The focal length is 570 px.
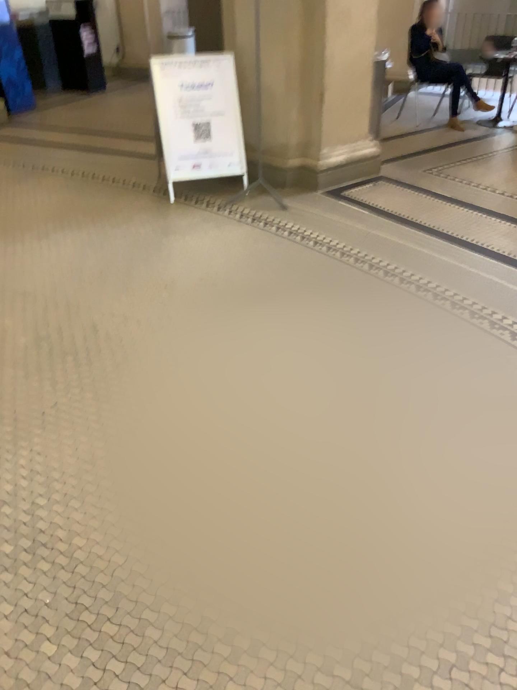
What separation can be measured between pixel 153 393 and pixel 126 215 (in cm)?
221

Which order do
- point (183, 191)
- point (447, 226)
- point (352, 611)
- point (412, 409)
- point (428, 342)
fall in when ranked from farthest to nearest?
point (183, 191) → point (447, 226) → point (428, 342) → point (412, 409) → point (352, 611)

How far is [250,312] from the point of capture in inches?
121

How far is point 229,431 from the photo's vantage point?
2311 mm

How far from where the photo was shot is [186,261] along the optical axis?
143 inches

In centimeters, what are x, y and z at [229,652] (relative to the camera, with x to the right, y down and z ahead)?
(-8, 84, 155)

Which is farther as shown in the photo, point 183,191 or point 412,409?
point 183,191

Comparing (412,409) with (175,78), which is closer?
(412,409)

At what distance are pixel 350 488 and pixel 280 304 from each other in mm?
1342

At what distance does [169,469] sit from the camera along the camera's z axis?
2141 millimetres

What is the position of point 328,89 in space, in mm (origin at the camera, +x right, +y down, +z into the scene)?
(563, -2073, 4684)

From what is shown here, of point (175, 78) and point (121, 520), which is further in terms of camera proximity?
point (175, 78)

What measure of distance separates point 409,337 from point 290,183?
2361mm

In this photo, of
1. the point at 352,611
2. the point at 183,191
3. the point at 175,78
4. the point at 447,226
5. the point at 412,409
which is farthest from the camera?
the point at 183,191

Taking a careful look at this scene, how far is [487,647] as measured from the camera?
1550mm

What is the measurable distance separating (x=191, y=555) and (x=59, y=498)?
21.4 inches

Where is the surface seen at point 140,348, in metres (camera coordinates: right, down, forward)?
(-0.59, 0.02, 2.81)

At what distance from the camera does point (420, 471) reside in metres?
2.10

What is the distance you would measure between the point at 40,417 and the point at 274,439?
0.98 meters

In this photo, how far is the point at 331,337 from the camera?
2.86 metres

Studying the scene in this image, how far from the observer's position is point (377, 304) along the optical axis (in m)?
3.12

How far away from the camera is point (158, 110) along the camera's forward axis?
448 centimetres

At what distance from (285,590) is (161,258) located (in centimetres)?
245
